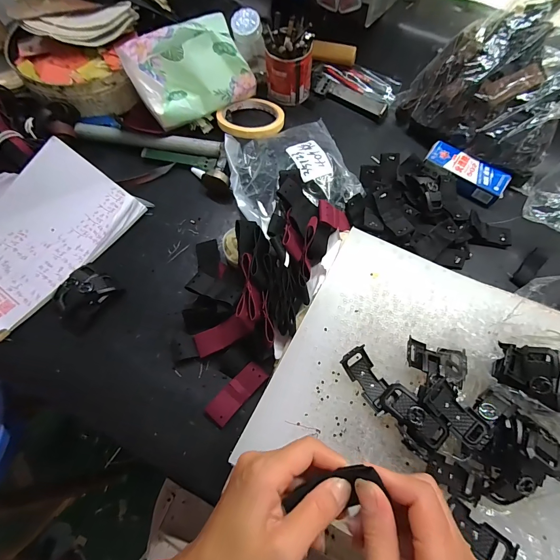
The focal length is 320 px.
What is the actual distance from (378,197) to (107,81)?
38.9 cm

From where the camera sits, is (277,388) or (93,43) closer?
(277,388)

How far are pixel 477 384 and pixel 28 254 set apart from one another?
0.503 metres

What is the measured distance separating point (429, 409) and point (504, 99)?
1.237ft

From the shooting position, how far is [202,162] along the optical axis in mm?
439

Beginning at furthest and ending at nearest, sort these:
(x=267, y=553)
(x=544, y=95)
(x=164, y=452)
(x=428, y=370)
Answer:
(x=544, y=95) → (x=164, y=452) → (x=428, y=370) → (x=267, y=553)

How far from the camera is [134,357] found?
350 millimetres

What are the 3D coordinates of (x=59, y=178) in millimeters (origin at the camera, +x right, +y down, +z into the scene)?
(-262, -120, 395)

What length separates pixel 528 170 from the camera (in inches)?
15.72

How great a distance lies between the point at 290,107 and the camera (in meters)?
0.483

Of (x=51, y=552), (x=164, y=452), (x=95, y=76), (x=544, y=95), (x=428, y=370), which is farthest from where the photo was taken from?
(x=51, y=552)

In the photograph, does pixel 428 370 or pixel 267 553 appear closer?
pixel 267 553

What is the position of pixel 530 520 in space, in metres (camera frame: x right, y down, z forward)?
(0.201, 0.193, 0.243)

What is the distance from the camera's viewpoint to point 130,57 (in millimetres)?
403

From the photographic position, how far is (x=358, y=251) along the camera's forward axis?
0.337 meters

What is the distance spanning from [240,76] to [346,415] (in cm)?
44.6

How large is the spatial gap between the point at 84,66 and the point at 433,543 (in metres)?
0.624

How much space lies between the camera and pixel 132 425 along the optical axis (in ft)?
1.063

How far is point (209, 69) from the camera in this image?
41.6 centimetres

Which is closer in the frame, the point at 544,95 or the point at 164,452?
the point at 164,452

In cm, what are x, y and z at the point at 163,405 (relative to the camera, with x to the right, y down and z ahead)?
(-11.9, 12.9, 32.8)

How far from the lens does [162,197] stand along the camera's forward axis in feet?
1.405
